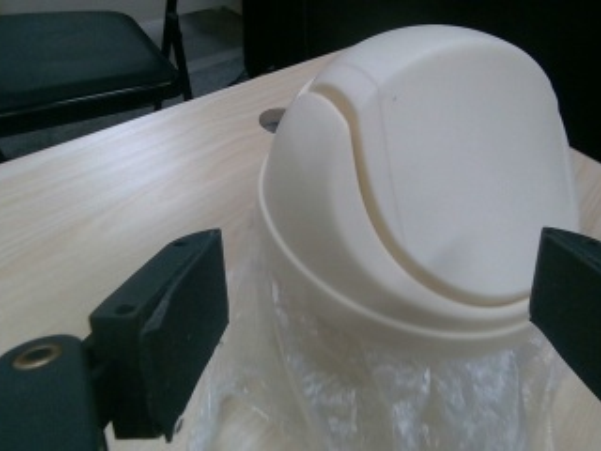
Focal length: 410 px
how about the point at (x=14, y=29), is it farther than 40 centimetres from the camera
yes
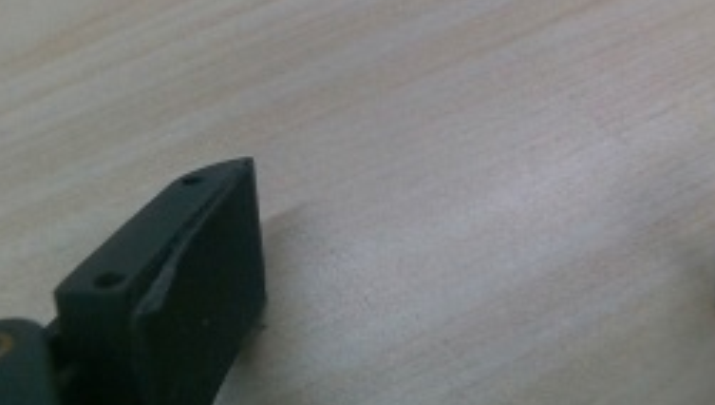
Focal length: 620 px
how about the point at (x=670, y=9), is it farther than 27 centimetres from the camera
no
